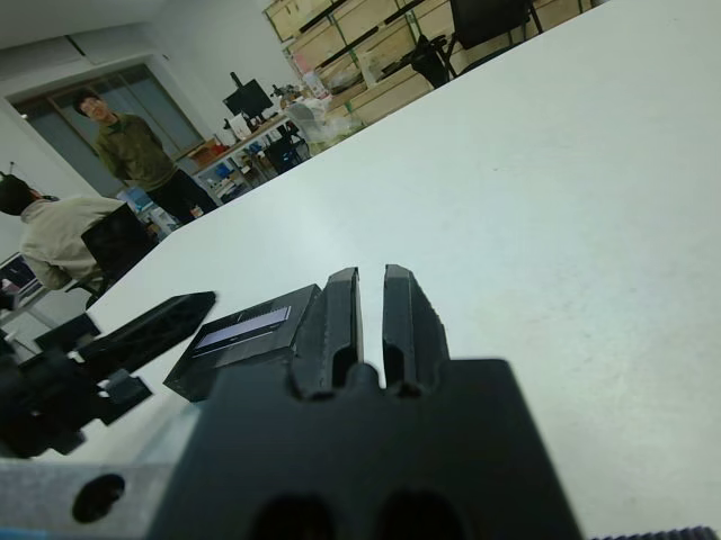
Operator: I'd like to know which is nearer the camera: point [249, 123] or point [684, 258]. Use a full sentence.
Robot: Between point [684, 258] and point [249, 123], the nearer to the camera turns out to be point [684, 258].
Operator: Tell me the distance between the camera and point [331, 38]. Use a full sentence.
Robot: The camera depth at point [331, 38] is 238 centimeters.
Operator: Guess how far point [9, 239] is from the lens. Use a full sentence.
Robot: The camera depth at point [9, 239] is 257 centimeters.
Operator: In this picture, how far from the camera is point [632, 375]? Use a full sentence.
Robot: Point [632, 375] has a depth from the camera of 11 centimeters.
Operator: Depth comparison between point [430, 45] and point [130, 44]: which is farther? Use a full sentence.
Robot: Between point [430, 45] and point [130, 44], the more distant from the lens is point [130, 44].
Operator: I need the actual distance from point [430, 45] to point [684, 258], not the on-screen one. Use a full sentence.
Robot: In the real scene, point [430, 45] and point [684, 258] are separated by 211 centimeters, point to point.
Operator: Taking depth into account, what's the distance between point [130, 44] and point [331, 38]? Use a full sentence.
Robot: From point [130, 44] to point [331, 38] it is 320 centimeters.
